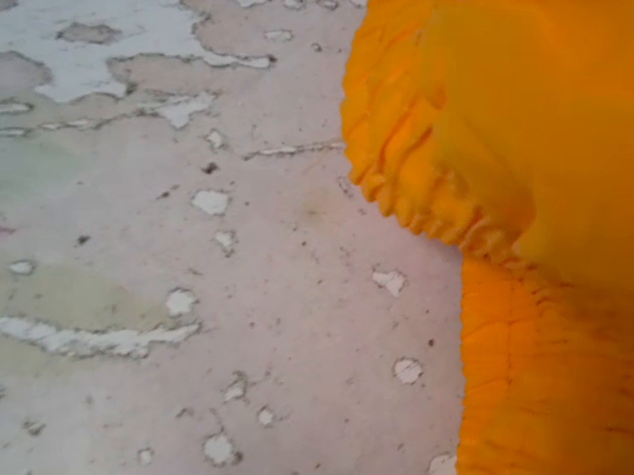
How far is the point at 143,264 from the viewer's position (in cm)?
15.3

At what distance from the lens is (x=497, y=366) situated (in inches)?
5.35

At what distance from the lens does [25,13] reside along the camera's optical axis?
0.173 m

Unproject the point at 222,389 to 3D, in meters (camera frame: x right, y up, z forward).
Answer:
(-0.021, -0.035, 0.144)

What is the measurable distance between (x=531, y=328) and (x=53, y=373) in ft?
0.357

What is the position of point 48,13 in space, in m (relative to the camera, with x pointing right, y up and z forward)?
(-0.062, 0.050, 0.174)

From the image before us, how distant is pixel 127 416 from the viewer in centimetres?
14.1

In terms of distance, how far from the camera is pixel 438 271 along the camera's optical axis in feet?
0.511

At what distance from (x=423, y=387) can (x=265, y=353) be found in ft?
0.133

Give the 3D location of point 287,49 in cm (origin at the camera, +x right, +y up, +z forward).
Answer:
(-0.5, 4.8, 17.5)

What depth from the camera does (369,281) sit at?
0.154 metres

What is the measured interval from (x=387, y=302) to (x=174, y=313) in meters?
0.052

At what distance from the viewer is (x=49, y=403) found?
0.465ft

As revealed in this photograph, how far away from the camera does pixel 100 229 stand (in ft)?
0.510

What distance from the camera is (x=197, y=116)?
0.167 metres
